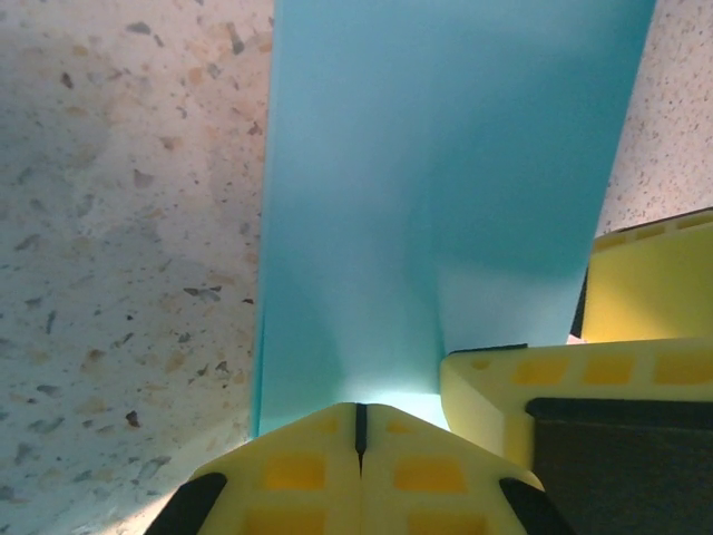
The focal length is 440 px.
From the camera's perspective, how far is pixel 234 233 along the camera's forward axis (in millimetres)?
80

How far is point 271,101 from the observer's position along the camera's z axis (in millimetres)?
78

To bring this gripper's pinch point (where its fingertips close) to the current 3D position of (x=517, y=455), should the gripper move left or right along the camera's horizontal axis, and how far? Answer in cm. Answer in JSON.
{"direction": "right", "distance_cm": 2.5}

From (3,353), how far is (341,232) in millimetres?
59

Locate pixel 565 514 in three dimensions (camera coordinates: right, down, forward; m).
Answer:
(0.033, 0.039, 0.068)

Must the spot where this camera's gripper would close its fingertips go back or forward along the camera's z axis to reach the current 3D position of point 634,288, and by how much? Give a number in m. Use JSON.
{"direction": "forward", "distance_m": 0.038}

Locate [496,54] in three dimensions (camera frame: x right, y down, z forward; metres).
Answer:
(0.031, -0.047, 0.094)

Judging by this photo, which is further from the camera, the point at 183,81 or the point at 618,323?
the point at 618,323

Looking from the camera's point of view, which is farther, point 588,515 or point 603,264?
point 603,264

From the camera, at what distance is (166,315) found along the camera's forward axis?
7.7 cm

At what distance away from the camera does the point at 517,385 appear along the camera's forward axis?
0.257 feet

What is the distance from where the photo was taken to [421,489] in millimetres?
61

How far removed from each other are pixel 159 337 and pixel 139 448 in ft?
0.073

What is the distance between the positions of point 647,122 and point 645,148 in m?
0.011

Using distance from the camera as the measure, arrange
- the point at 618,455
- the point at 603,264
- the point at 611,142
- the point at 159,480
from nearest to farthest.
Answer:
the point at 618,455, the point at 159,480, the point at 611,142, the point at 603,264

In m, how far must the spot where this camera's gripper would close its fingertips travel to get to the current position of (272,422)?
0.020

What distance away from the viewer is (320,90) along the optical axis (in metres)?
0.082

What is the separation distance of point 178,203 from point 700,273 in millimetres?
134

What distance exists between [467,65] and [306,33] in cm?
3.6

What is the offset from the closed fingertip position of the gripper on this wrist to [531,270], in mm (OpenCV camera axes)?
(45, -33, 21)

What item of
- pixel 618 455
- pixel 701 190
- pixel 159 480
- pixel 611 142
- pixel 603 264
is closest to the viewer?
pixel 618 455

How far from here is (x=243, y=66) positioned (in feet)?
0.240

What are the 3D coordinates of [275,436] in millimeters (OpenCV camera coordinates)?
(-14, 29, 74)

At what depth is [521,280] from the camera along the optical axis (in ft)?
0.370

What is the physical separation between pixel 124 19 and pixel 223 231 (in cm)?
3.5

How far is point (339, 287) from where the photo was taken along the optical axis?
0.093 meters

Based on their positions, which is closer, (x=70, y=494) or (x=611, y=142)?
(x=70, y=494)
